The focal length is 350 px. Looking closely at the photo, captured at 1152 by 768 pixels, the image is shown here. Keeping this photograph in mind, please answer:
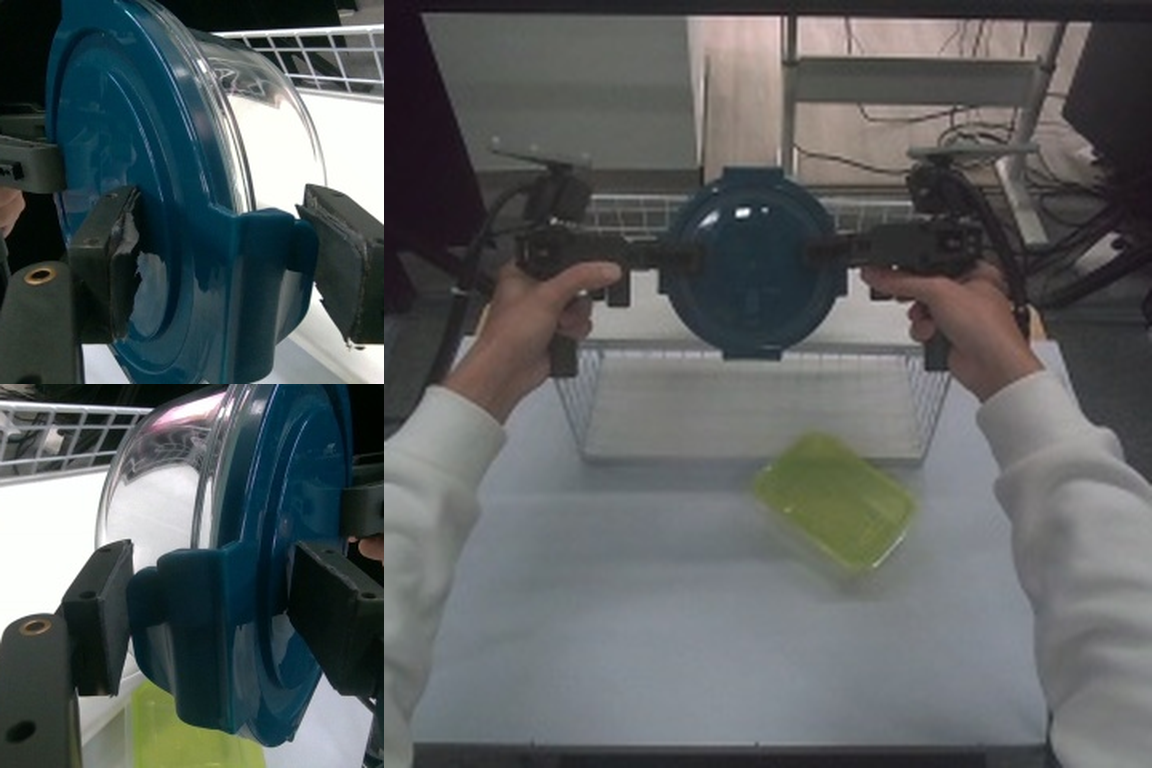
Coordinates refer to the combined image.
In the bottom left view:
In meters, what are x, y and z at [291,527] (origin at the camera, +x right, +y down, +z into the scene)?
(0.036, -0.017, 0.124)

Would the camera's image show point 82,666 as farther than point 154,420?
No

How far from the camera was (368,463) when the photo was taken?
0.824 feet

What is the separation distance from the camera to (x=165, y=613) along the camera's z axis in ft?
0.320

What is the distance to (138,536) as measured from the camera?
0.146 m

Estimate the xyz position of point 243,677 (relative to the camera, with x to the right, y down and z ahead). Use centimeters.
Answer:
(1.5, 3.0, 10.2)

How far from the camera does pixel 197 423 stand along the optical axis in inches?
4.88

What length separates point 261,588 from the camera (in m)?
0.105

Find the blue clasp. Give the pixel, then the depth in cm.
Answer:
(196, 624), 9.4 cm

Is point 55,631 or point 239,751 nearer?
point 55,631

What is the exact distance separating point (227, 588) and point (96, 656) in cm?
3.6

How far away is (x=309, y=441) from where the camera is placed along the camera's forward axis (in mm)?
128

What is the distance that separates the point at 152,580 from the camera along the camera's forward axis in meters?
0.098

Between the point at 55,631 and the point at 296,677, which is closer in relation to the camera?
the point at 55,631

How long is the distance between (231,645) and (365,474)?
0.184 m

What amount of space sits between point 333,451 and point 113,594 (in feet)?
0.424

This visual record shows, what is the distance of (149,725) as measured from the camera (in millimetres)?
354

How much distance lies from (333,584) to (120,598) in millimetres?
56
